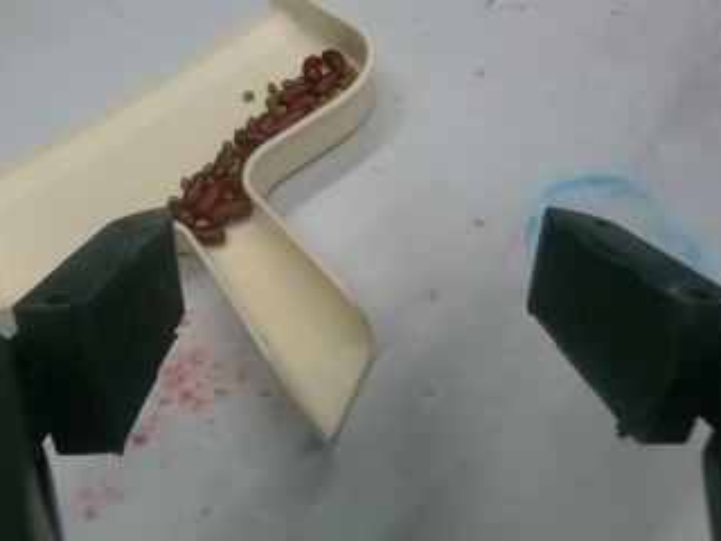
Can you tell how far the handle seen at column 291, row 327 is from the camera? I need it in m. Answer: ~0.146 metres
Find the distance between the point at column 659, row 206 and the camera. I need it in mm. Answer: ~150 millimetres
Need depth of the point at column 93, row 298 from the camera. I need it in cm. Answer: ~7.0 centimetres
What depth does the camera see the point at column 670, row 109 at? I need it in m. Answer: ~0.169 metres
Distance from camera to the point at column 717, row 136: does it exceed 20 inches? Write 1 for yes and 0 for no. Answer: 0
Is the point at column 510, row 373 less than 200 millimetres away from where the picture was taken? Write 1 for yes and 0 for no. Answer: 1
